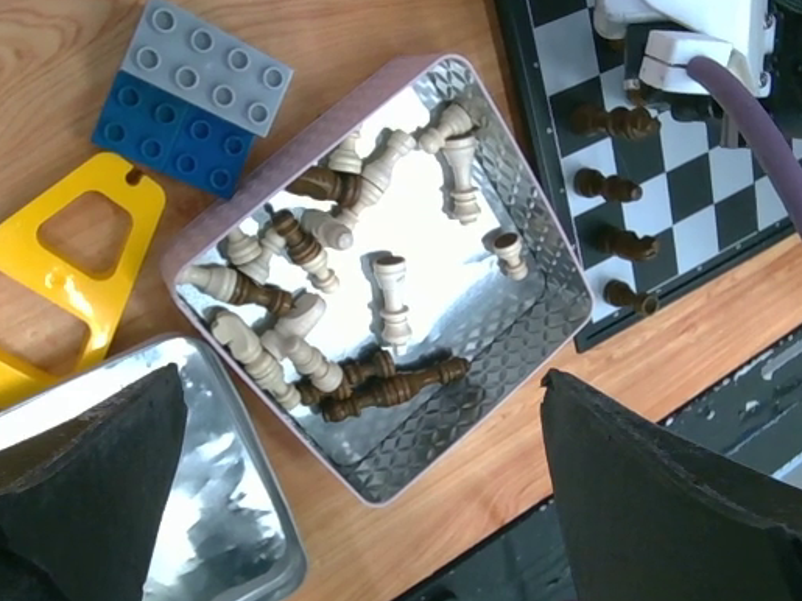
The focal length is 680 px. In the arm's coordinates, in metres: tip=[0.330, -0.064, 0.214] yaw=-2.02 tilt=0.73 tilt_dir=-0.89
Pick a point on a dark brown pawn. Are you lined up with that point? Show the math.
Dark brown pawn: pixel (391, 391)
Where the gripper would land if lowered vertically: (215, 244)
Gap right in the image ≈ 0.092 m
Gap up in the image ≈ -0.085 m
Image right, in the arm's axes = (cos(yaw), sin(yaw)) = (cos(-2.02), sin(-2.02)) = (-0.434, -0.901)
Image up, in the arm's axes = (-sin(yaw), cos(yaw)) = (0.901, -0.434)
Move = gap right × image right + gap up × image up = 0.092 × (-0.434, -0.901) + (-0.085) × (0.901, -0.434) = (-0.117, -0.046) m
Target = tip + move = (0.330, -0.064) + (-0.117, -0.046) = (0.213, -0.110) m
Distance to move = √((-0.117)² + (-0.046)²) = 0.126 m
Lined up (within 0.02 m)? 0.126 ≥ 0.02, so no
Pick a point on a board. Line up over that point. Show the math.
Board: pixel (712, 212)
Where the gripper would land if lowered vertically: (215, 244)
Gap right in the image ≈ 0.314 m
Gap up in the image ≈ 0.009 m
Image right, in the arm's axes = (cos(yaw), sin(yaw)) = (cos(-2.02), sin(-2.02)) = (-0.434, -0.901)
Image up, in the arm's axes = (-sin(yaw), cos(yaw)) = (0.901, -0.434)
Move = gap right × image right + gap up × image up = 0.314 × (-0.434, -0.901) + 0.009 × (0.901, -0.434) = (-0.128, -0.287) m
Target = tip + move = (0.330, -0.064) + (-0.128, -0.287) = (0.202, -0.351) m
Distance to move = √((-0.128)² + (-0.287)²) = 0.314 m
Lined up already (within 0.02 m)? 0.314 ≥ 0.02, so no
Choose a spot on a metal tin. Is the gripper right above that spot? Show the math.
Metal tin: pixel (231, 558)
Where the gripper would land if lowered vertically: (215, 244)
Gap right in the image ≈ 0.004 m
Gap up in the image ≈ -0.183 m
Image right, in the arm's axes = (cos(yaw), sin(yaw)) = (cos(-2.02), sin(-2.02)) = (-0.434, -0.901)
Image up, in the arm's axes = (-sin(yaw), cos(yaw)) = (0.901, -0.434)
Move = gap right × image right + gap up × image up = 0.004 × (-0.434, -0.901) + (-0.183) × (0.901, -0.434) = (-0.167, 0.076) m
Target = tip + move = (0.330, -0.064) + (-0.167, 0.076) = (0.163, 0.012) m
Distance to move = √((-0.167)² + 0.076²) = 0.183 m
Lined up (within 0.02 m)? 0.183 ≥ 0.02, so no
